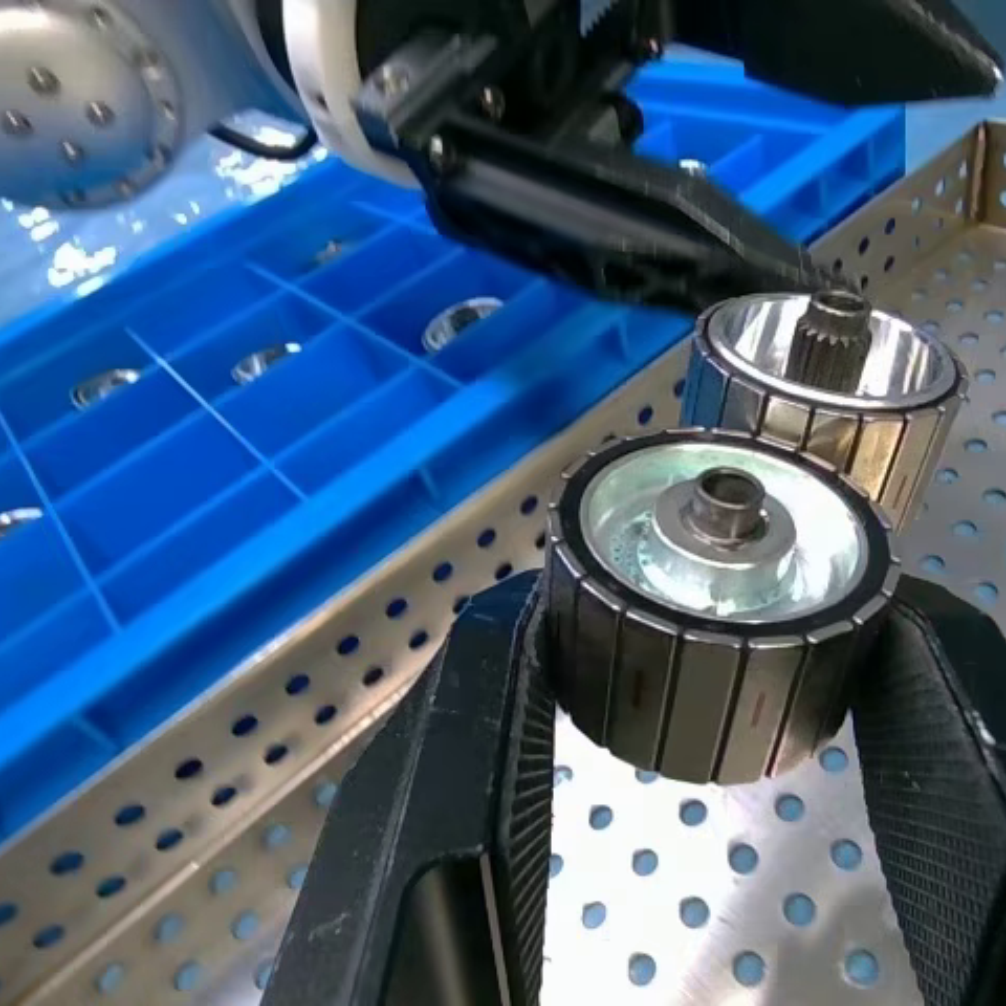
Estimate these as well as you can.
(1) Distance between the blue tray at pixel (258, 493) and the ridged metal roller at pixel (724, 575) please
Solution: 196 mm.
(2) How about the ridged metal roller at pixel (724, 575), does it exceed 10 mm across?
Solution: Yes.
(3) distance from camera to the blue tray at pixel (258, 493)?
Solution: 237 mm.
